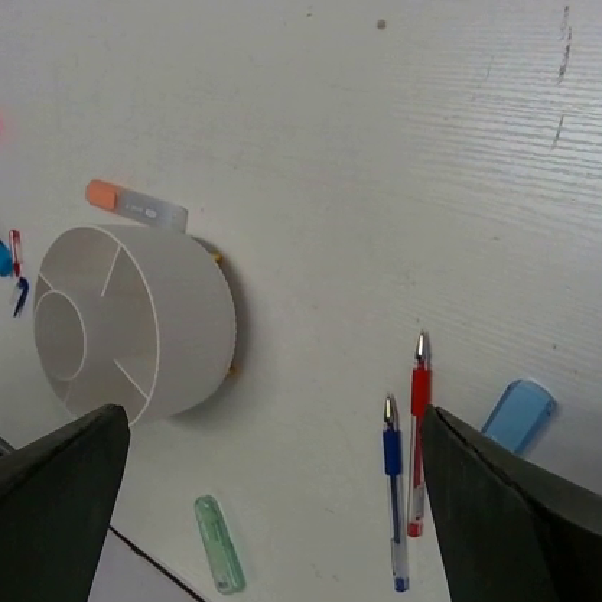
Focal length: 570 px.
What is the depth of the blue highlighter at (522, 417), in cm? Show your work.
Actual size: about 2.8 cm
Edges: (499, 401), (541, 430)
Size in the image = sqrt((541 - 499)^2 + (430 - 401)^2) = 51 px
Distance = focal length * actual size / size in the image = 570 * 2.8 / 51 = 31.3 cm
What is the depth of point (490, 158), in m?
0.316
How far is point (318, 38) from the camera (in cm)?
36.6
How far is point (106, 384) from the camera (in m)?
0.435
